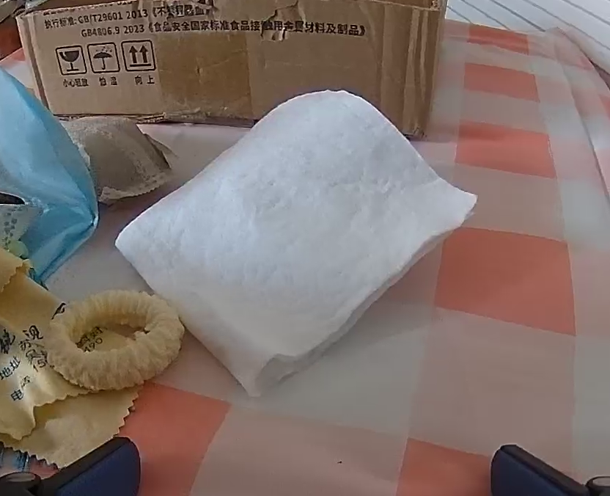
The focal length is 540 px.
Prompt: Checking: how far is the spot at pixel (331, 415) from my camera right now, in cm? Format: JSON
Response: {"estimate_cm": 15.9}

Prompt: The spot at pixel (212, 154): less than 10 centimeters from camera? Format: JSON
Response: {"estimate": false}

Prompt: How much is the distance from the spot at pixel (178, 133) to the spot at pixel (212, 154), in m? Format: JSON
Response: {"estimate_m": 0.035}

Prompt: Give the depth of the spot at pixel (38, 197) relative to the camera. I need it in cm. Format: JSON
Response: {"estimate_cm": 21.5}

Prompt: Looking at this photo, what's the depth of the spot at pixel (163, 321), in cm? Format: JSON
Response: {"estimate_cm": 18.2}

